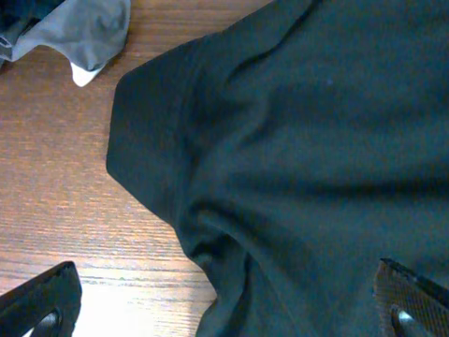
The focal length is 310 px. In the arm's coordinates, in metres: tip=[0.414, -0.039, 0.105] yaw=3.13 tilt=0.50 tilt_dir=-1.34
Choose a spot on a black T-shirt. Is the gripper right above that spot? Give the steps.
Black T-shirt: pixel (318, 132)
Going straight down, the gripper lands at: (249, 224)
Gap right in the image: about 0.045 m
Gap up in the image: about 0.062 m
Image right, in the arm's axes = (cos(yaw), sin(yaw)) = (cos(3.13), sin(3.13)) = (-1.000, 0.012)
Image up, in the arm's axes = (-sin(yaw), cos(yaw)) = (-0.012, -1.000)
Move = gap right * image right + gap up * image up = 0.045 * (-1.000, 0.012) + 0.062 * (-0.012, -1.000) = (-0.046, -0.061) m
Target = tip + move = (0.414, -0.039) + (-0.046, -0.061) = (0.368, -0.100) m
Distance to move = sqrt((-0.046)^2 + (-0.061)^2) = 0.076 m
Lined up (within 0.02 m)? 0.076 >= 0.02, so no
